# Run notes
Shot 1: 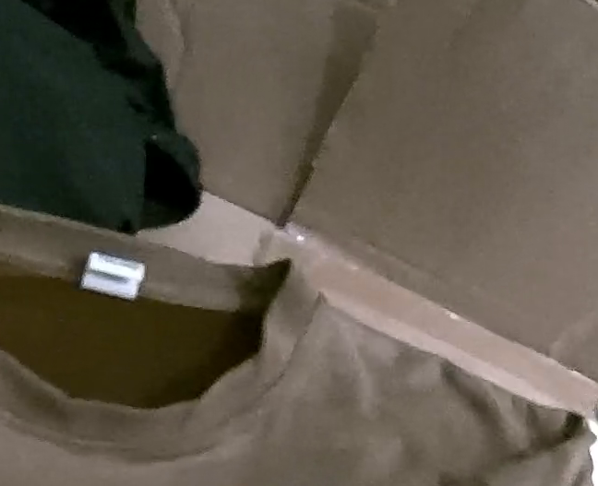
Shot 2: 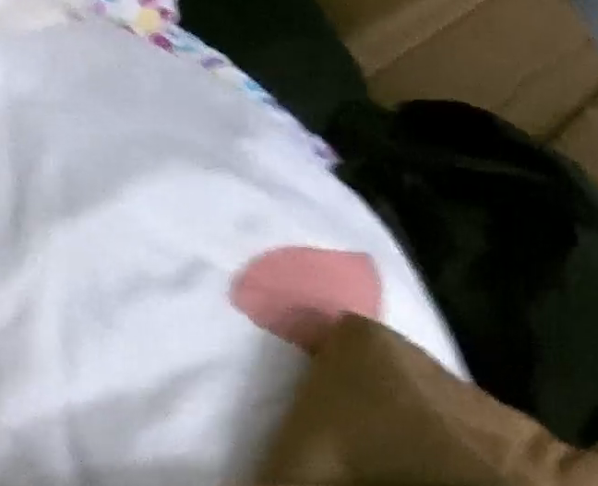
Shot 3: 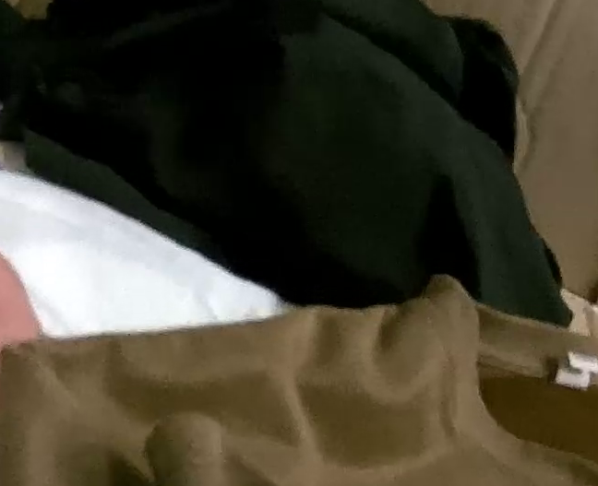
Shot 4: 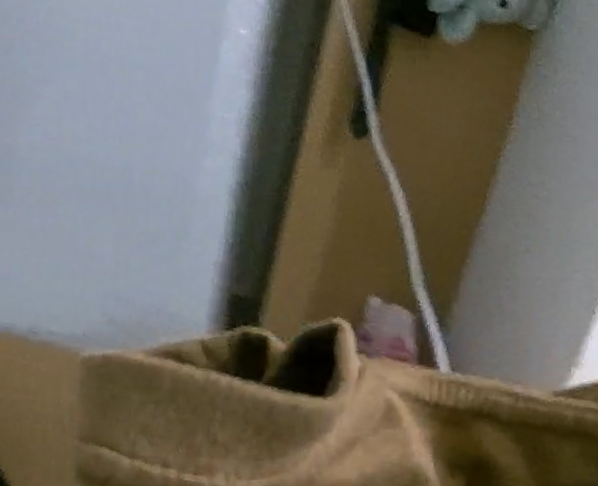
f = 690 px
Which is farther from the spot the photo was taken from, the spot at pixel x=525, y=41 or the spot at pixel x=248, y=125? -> The spot at pixel x=525, y=41, by depth.
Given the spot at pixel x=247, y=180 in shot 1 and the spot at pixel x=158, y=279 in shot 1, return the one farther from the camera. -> The spot at pixel x=247, y=180 in shot 1 is farther.
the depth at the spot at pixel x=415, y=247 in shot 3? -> It's about 29.3 cm away.
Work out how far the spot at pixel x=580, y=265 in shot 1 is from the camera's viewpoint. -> Around 39.3 cm.
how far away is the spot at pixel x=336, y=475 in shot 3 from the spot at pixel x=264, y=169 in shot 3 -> Somewhere around 12.2 cm.
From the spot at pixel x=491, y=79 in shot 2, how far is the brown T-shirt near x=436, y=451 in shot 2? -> I get 33.5 cm.
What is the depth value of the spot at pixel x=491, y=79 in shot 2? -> Its depth is about 45.9 cm.
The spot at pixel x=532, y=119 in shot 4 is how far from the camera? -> Somewhere near 76.0 cm.
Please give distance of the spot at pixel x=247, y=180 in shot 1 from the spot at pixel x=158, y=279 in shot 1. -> 11.8 cm
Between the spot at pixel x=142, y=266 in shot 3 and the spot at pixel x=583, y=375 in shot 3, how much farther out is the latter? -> Just about 8.8 cm.
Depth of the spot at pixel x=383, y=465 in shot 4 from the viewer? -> It's 15.2 cm away.
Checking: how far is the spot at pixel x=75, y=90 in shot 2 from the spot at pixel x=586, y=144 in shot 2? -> About 35.8 cm, straight-line.
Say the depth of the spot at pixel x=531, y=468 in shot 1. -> The depth is 31.8 cm.
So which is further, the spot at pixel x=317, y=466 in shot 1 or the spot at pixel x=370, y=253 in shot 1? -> the spot at pixel x=370, y=253 in shot 1
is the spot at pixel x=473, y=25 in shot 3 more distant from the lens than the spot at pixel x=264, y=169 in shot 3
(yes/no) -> Yes.
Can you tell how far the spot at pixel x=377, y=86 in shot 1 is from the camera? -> I'd estimate 35.8 cm.
